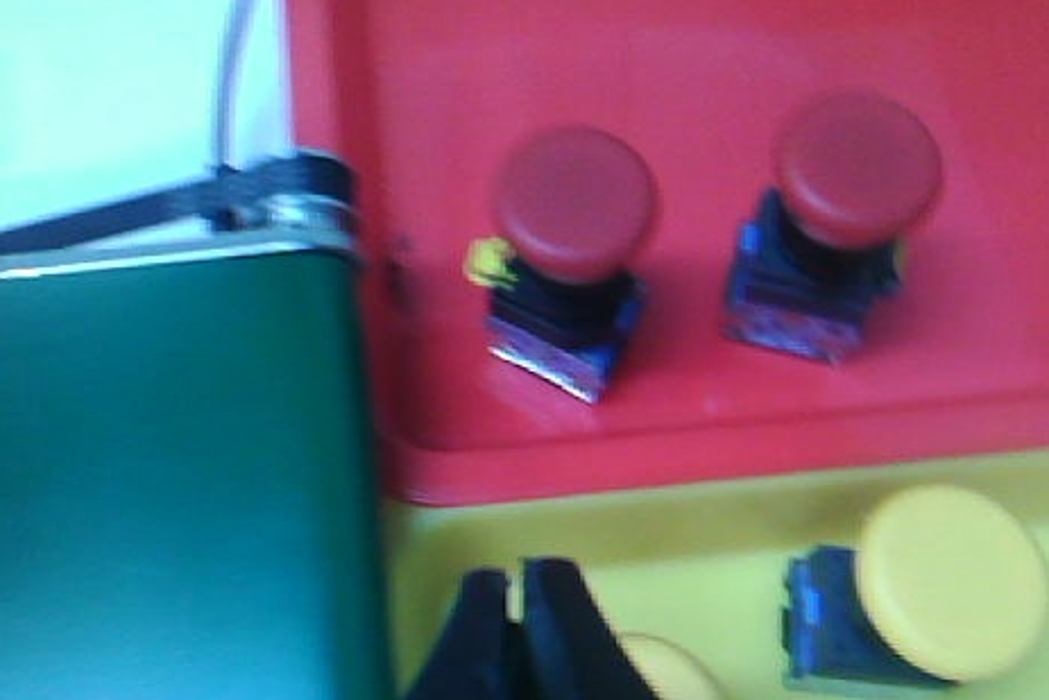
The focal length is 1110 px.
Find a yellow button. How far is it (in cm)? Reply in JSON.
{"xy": [950, 567], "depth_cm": 22.0}
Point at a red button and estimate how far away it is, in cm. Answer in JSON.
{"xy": [859, 161], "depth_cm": 25.5}
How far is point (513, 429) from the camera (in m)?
0.31
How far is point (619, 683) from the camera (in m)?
0.09
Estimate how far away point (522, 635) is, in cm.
9.7
